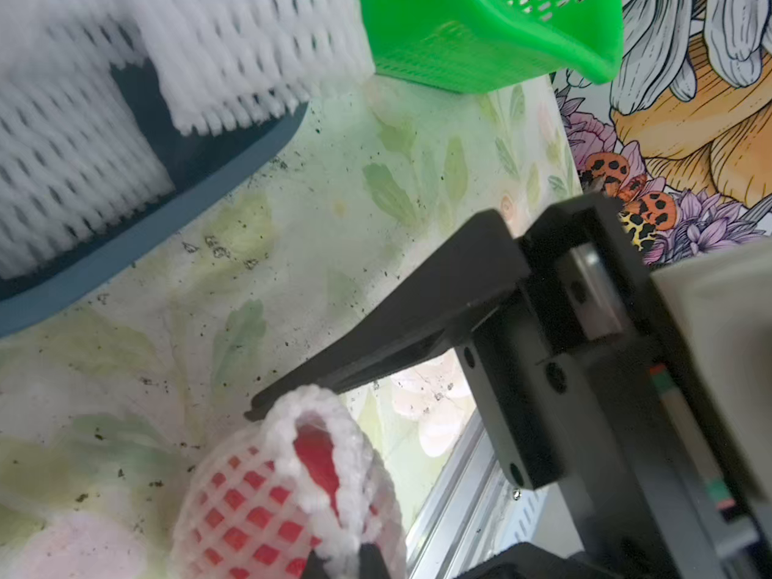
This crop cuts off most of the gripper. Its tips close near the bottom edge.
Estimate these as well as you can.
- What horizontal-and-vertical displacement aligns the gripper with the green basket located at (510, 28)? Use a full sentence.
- For the TCP to aim directly at the green basket located at (510, 28), the required in-plane correction is 2.6 in right and 4.6 in up.
